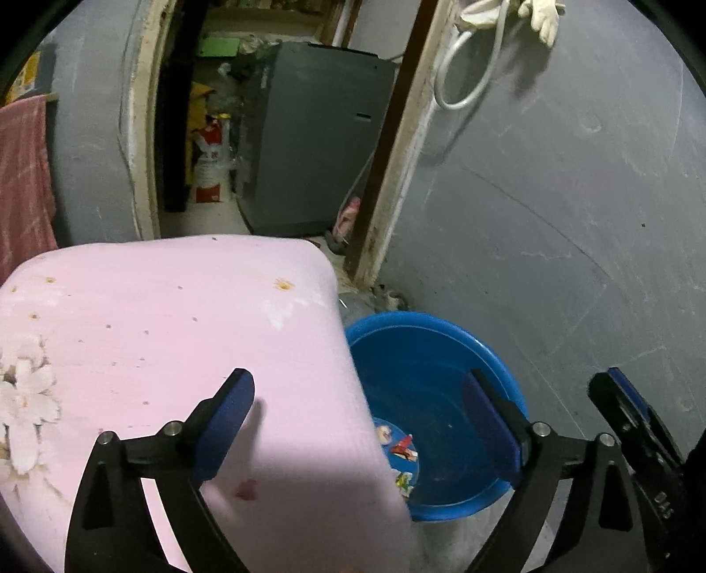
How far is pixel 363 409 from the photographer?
157mm

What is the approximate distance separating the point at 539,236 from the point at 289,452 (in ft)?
2.098

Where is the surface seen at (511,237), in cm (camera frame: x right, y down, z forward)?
(38.8, -14.6, 57.9)

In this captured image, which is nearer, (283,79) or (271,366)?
(271,366)

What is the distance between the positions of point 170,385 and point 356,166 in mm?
1109

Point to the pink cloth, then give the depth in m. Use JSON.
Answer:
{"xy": [177, 344], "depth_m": 0.149}

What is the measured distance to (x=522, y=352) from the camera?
1.917ft

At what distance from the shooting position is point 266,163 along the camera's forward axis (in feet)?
2.828

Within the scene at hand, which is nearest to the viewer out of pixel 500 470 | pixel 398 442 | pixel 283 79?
pixel 500 470

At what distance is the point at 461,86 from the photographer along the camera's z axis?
0.549 metres

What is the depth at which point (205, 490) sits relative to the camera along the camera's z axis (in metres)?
0.090

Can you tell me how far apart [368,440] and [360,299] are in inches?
34.12

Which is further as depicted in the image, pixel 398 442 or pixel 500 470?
pixel 398 442

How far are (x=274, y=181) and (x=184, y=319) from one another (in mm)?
908

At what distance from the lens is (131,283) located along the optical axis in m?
0.177

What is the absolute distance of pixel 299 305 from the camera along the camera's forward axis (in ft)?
0.651

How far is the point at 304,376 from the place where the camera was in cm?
15.6

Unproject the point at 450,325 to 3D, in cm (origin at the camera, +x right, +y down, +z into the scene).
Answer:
(13.5, 4.1, 36.3)
